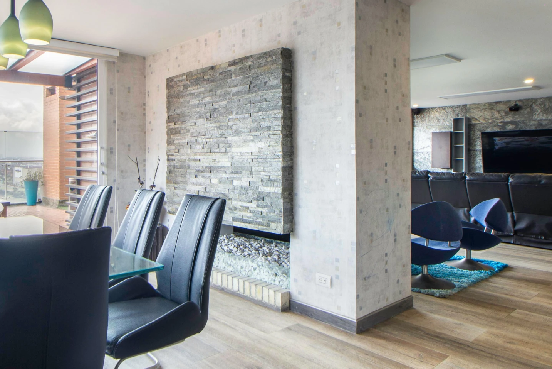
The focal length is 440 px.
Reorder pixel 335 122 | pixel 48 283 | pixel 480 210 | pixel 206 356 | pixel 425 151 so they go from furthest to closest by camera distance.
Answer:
pixel 425 151 → pixel 480 210 → pixel 335 122 → pixel 206 356 → pixel 48 283

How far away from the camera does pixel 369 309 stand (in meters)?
3.14

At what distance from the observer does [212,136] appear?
387cm

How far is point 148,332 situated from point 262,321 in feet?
5.27

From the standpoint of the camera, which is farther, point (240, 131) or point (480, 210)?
point (480, 210)

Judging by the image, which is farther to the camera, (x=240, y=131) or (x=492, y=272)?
(x=492, y=272)

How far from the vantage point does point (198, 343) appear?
2.70m

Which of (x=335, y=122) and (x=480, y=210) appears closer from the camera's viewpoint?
(x=335, y=122)

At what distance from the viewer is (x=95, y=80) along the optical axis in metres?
4.58

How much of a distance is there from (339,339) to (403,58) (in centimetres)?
209

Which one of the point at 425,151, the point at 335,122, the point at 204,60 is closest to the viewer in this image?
the point at 335,122

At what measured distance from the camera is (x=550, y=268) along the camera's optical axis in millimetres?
5080

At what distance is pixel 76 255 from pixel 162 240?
3592 mm

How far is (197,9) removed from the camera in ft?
11.1

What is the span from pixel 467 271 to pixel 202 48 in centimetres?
346

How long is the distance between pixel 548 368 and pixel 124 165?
3.92m

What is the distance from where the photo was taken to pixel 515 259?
546 cm

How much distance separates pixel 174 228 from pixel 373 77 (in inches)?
71.1

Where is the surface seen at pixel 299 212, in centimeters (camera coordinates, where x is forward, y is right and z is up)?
(334, 16, -21)

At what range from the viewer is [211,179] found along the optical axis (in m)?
3.90

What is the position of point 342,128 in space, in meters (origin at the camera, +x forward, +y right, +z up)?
(3.04, 0.43, 0.38)

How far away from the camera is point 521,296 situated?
4.06 m

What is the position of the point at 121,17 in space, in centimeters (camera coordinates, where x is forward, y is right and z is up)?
(347, -129, 138)
